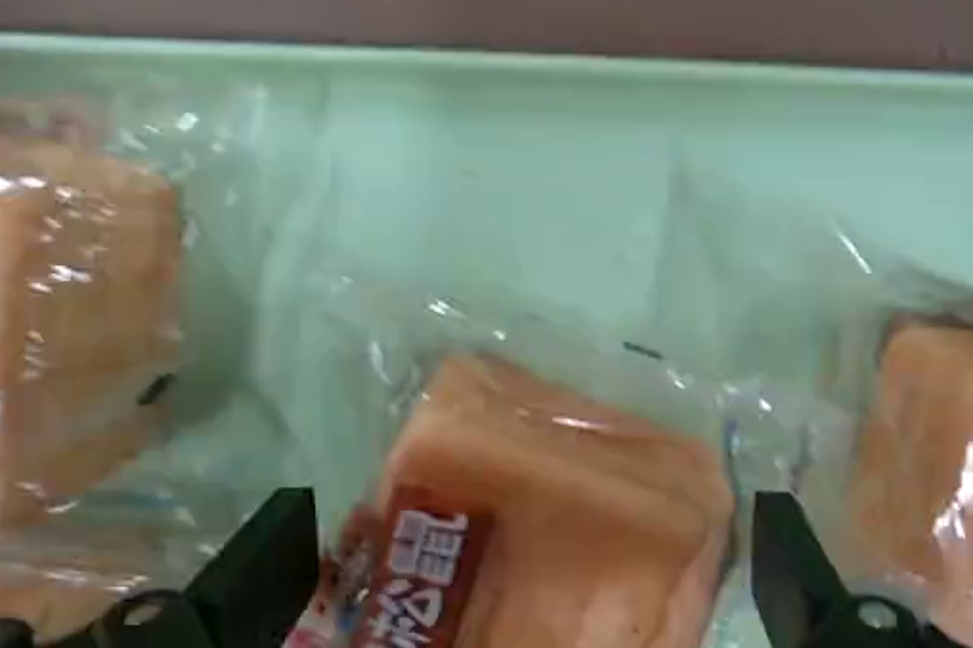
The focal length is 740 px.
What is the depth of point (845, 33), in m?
0.173
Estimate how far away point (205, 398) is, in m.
0.182
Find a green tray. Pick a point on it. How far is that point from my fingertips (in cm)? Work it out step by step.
Where the fingertips would meet: pixel (539, 501), depth ≈ 15.6 cm
Green tray: pixel (475, 172), depth ≈ 17.4 cm
Ahead = object depth − fingertip depth = 17.4 − 15.6 = 1.8 cm
Right of the fingertips ≈ -1.6 cm
Down from the fingertips ≈ -7.1 cm
Straight-line distance = √(ahead² + right² + down²) = √(1.8² + (-1.6)² + (-7.1)²) = 7.5 cm
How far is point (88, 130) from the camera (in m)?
0.172
